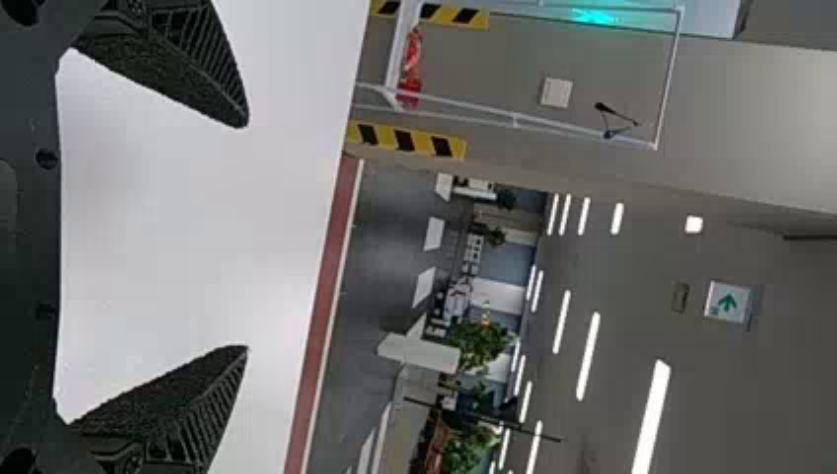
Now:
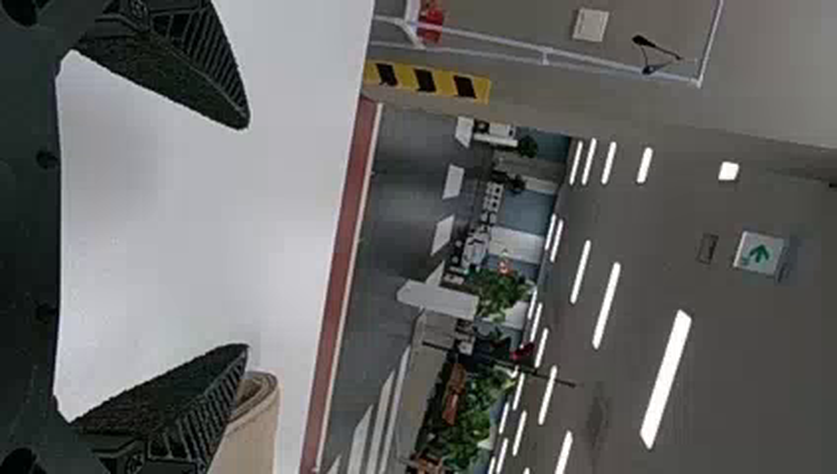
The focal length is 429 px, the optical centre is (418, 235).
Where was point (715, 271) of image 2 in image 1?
[688, 320]
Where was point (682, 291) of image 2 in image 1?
[659, 340]
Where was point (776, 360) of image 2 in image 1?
[753, 409]
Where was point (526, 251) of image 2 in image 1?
[507, 302]
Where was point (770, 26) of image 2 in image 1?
[714, 97]
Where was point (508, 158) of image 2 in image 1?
[487, 211]
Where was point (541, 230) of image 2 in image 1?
[522, 281]
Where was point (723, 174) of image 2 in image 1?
[689, 227]
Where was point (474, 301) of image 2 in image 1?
[456, 354]
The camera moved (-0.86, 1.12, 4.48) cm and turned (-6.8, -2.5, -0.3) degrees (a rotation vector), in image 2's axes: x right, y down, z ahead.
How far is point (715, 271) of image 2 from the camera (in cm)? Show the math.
In image 1: (688, 320)
Lens distortion: small
Corrected for the turn = (688, 320) rotated by (6.8, 2.5, 0.3) degrees = (710, 271)
Disparity in x = 710 - 715 = -5 px, too small to triangulate
Depth: about 331.7 cm
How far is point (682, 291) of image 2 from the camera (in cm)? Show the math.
In image 1: (659, 340)
Lens distortion: small
Corrected for the turn = (659, 340) rotated by (6.8, 2.5, 0.3) degrees = (678, 291)
Disparity in x = 678 - 682 = -4 px, too small to triangulate
Depth: about 383.2 cm
